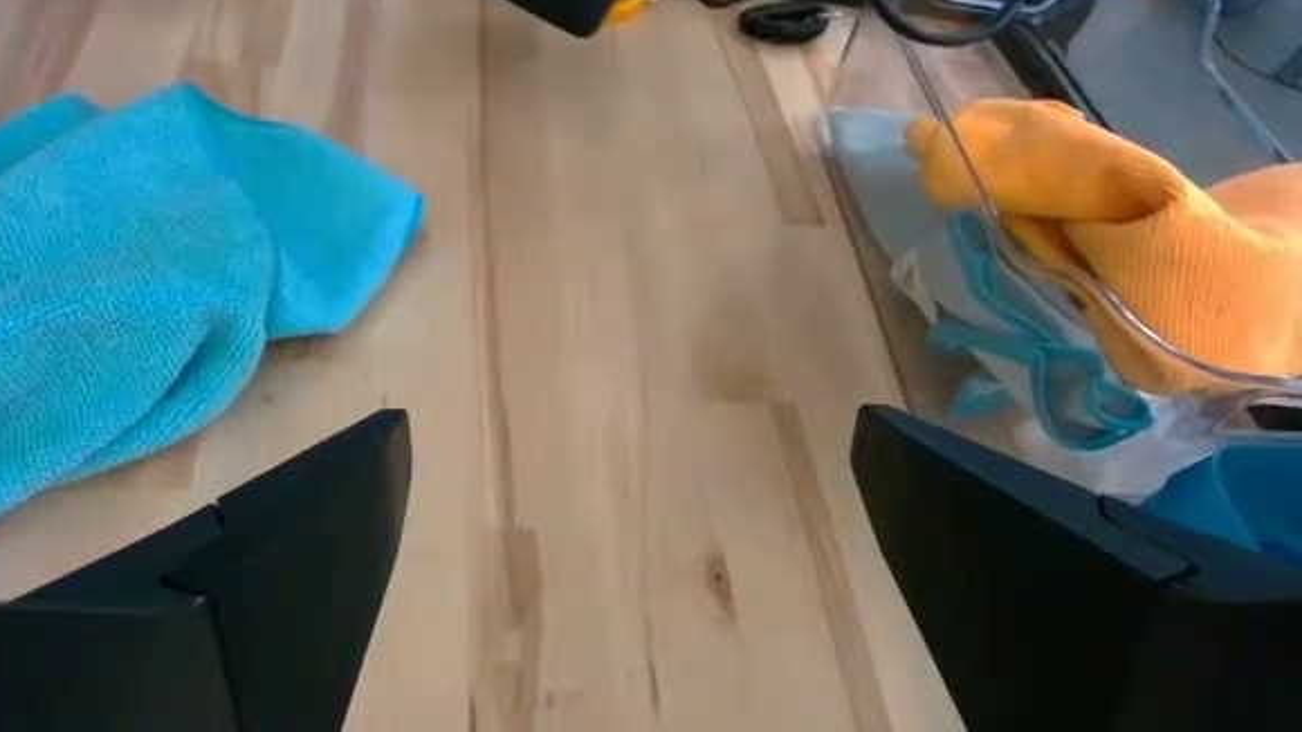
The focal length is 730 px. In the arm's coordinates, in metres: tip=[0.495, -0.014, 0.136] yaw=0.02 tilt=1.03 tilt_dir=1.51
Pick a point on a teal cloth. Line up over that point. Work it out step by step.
Teal cloth: at (131, 239)
Spot straight below the gripper: (553, 669)
Gap right in the picture ≈ -0.144 m
Gap up in the picture ≈ 0.111 m
Picture right, in the arm's axes = (cos(yaw), sin(yaw)) = (cos(0.02), sin(0.02)) = (1.000, 0.020)
Picture up, in the arm's axes = (-sin(yaw), cos(yaw)) = (-0.020, 1.000)
Move = gap right × picture right + gap up × picture up = -0.144 × (1.000, 0.020) + 0.111 × (-0.020, 1.000) = (-0.146, 0.108) m
New position = tip + move = (0.495, -0.014) + (-0.146, 0.108) = (0.349, 0.094) m
Distance to move = √((-0.146)² + 0.108²) = 0.182 m
Already lined up (within 0.02 m)? 0.182 ≥ 0.02, so no
